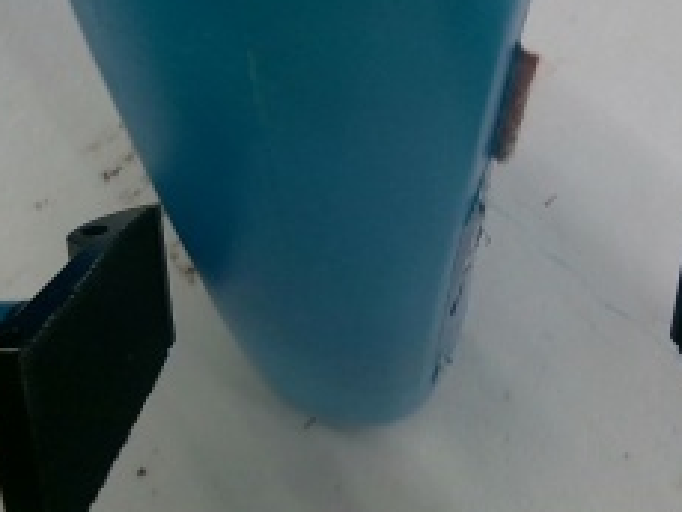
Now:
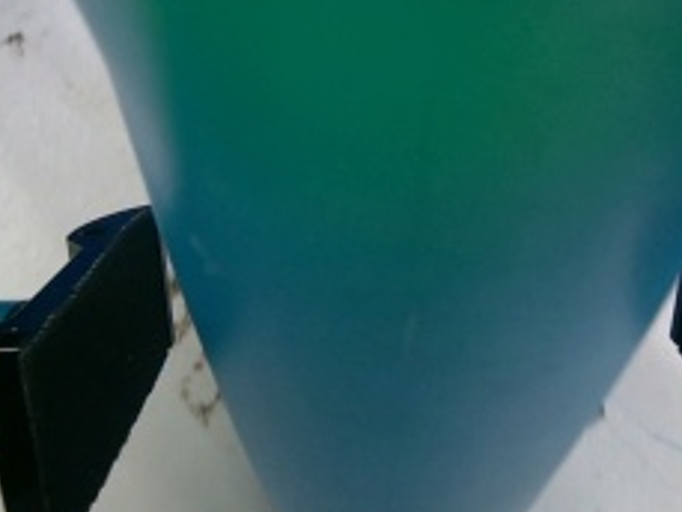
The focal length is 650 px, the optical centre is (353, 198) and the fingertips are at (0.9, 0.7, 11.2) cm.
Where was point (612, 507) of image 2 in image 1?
[559, 365]
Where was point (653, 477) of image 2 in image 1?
[602, 342]
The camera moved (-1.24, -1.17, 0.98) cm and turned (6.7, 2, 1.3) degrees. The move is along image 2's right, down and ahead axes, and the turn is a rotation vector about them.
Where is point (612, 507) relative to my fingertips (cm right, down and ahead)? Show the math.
Same point in image 1: (559, 365)
Lens distortion: small
Without the rotation = (559, 365) rotated by (-6.7, -2, -1.3) degrees = (546, 442)
Parallax in x = 546 - 612 = -66 px
Pixels from centre = 546 - 353 = 193 px
Depth = (focal length * move right - pixels from centre * move ahead) / parallax = (650 * (-1.24) - 193 * 0.98) / (-66) = (-806 - 189.14) / (-66) = -995.14 / (-66) = 15.1 cm
Right of the camera = (x - centre x) * depth / focal length = (612 - 353) * 15.1 / 650 = 6.0 cm
Down from the camera = (y - centre y) * depth / focal length = (507 - 198) * 15.1 / 650 = 7.2 cm
Offset = (right, down, depth) - fingertips = (6.0, 7.2, 15.1) - (0.9, 0.7, 11.2) = (5.1, 6.5, 3.9) cm
Is that point where the fingertips would close? no
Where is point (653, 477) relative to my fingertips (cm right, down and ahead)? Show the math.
Same point in image 1: (602, 342)
Lens distortion: small
Without the rotation = (602, 342) rotated by (-6.7, -2, -1.3) degrees = (588, 416)
Parallax in x = 588 - 653 = -65 px
Pixels from centre = 588 - 353 = 235 px
Depth = (focal length * move right - pixels from centre * move ahead) / parallax = (650 * (-1.24) - 235 * 0.98) / (-65) = (-806 - 230.3) / (-65) = -1036.3 / (-65) = 15.9 cm
Right of the camera = (x - centre x) * depth / focal length = (653 - 353) * 15.9 / 650 = 7.3 cm
Down from the camera = (y - centre y) * depth / focal length = (477 - 198) * 15.9 / 650 = 6.8 cm
Offset = (right, down, depth) - fingertips = (7.3, 6.8, 15.9) - (0.9, 0.7, 11.2) = (6.4, 6.1, 4.7) cm
Is that point where the fingertips would close? no
